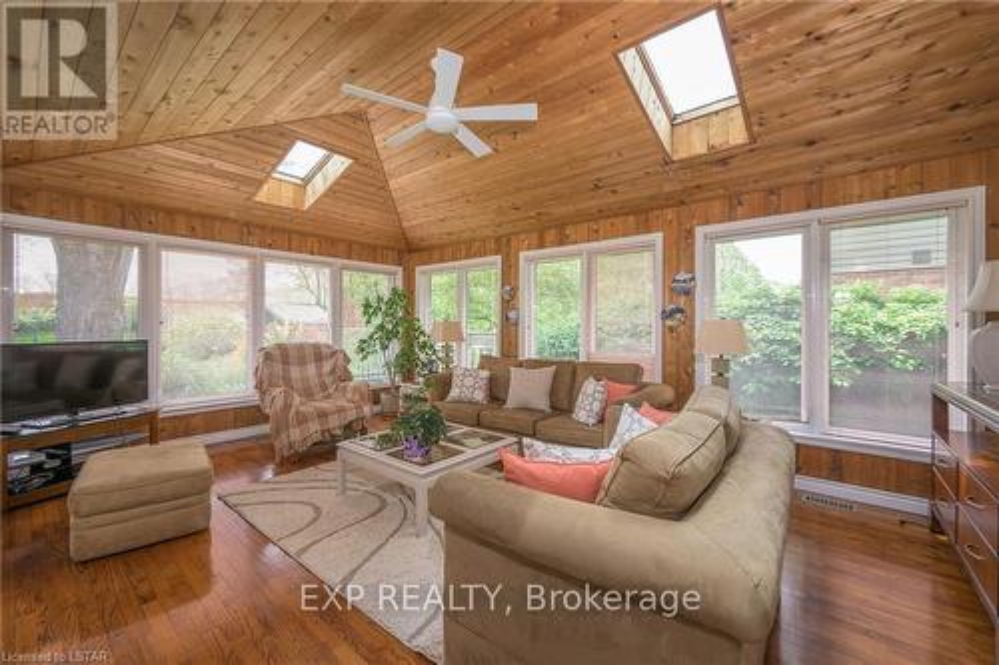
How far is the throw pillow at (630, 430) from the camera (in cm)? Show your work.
Endpoints: (608, 447), (654, 419)
Physical size ≈ 24.8 cm
Size in pixels = √((654 − 608)² + (447 − 419)²) = 54 px
Focal length ≈ 430 px
Depth = focal length × physical size ÷ size in pixels = 430 × 24.8 ÷ 54 = 197.5 cm
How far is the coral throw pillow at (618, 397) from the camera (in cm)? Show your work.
Endpoints: (606, 379), (606, 414)
Physical size ≈ 30.8 cm
Size in pixels = 414 − 379 = 35 px
Depth = focal length × physical size ÷ size in pixels = 430 × 30.8 ÷ 35 = 378.4 cm
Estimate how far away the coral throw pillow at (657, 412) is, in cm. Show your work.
Endpoints: (639, 406), (673, 417)
Physical size ≈ 18.2 cm
Size in pixels = √((673 − 639)² + (417 − 406)²) = 36 px
Depth = focal length × physical size ÷ size in pixels = 430 × 18.2 ÷ 36 = 217.4 cm
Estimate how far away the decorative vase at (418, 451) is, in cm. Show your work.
Endpoints: (402, 448), (434, 448)
Physical size ≈ 21.6 cm
Size in pixels = 434 − 402 = 32 px
Depth = focal length × physical size ÷ size in pixels = 430 × 21.6 ÷ 32 = 290.2 cm
